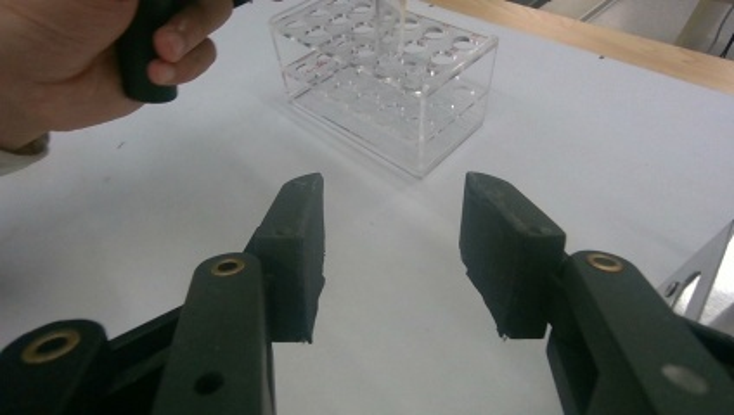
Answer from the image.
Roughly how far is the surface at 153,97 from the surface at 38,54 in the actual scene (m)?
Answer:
0.044 meters
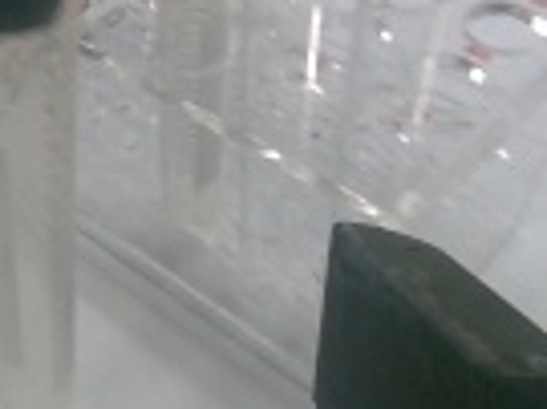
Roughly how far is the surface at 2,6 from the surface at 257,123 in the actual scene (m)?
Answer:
0.105 meters
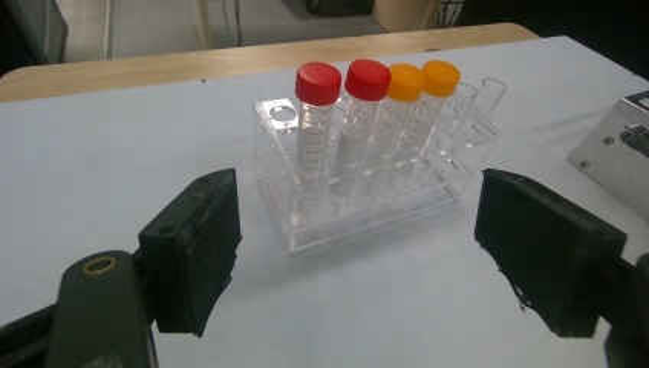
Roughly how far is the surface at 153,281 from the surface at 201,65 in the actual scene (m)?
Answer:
0.408 meters
